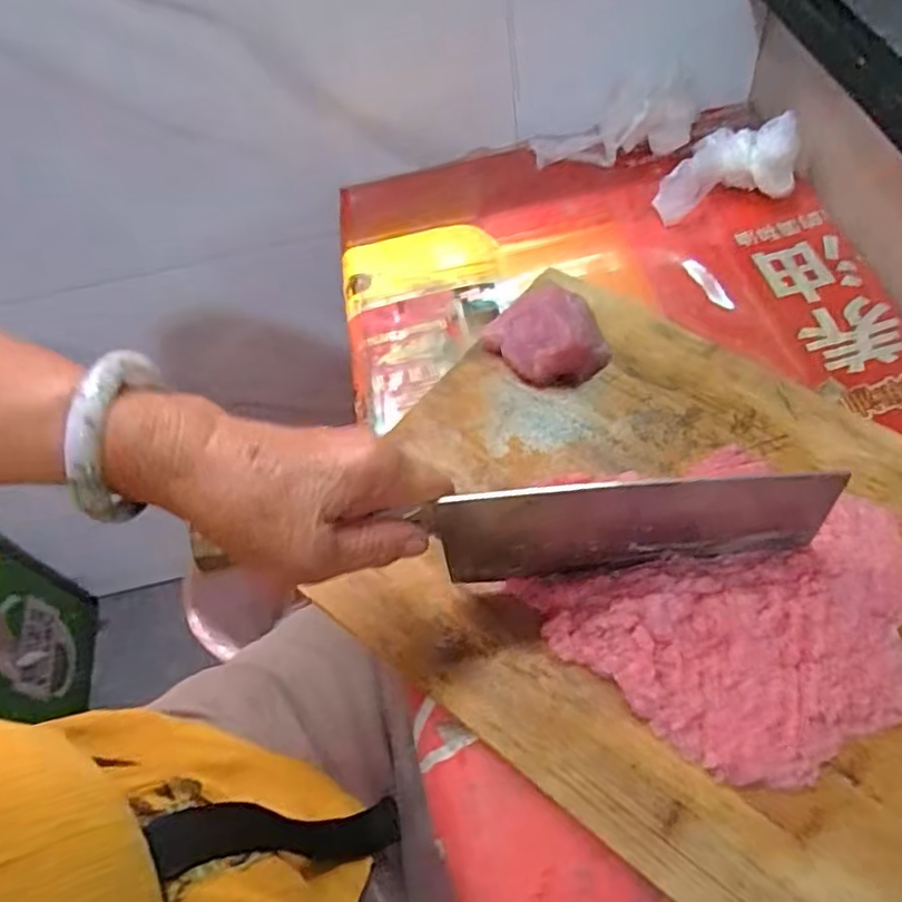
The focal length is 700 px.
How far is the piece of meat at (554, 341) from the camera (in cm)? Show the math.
Edges: (517, 298), (590, 379)
Actual span ~ 7.6 cm
Span in the image = sqrt((590 - 517)**2 + (379 - 298)**2) = 109 px
Distance = focal length * actual span / span in the image = 700 * 7.6 / 109 = 48.8 cm
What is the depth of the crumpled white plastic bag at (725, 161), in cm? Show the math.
Edges: (657, 190), (798, 154)
Actual span ~ 12.2 cm
Span in the image = sqrt((798 - 657)**2 + (190 - 154)**2) = 146 px
Distance = focal length * actual span / span in the image = 700 * 12.2 / 146 = 58.5 cm
